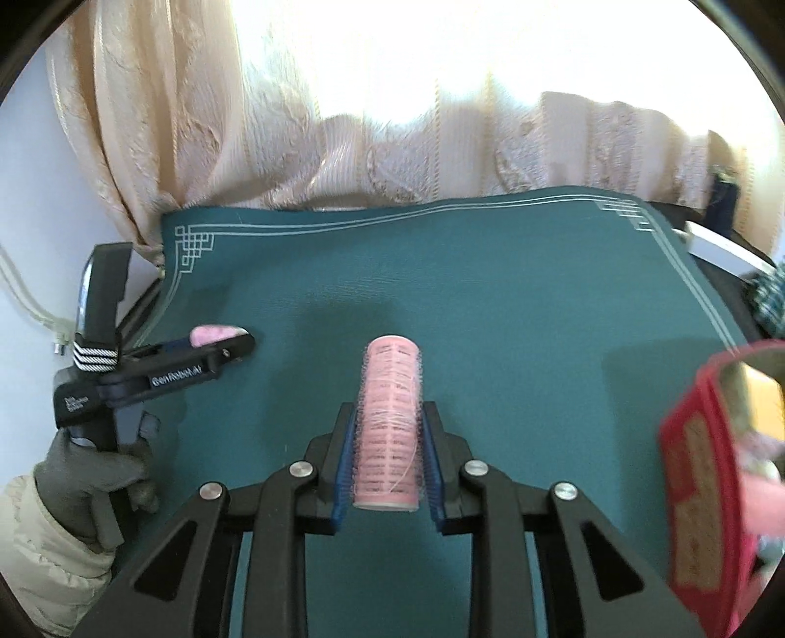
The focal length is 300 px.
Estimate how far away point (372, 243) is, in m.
0.351
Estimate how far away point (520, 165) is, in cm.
32.3
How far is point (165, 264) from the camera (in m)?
0.416
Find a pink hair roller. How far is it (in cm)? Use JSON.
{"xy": [388, 462], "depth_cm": 9.4}
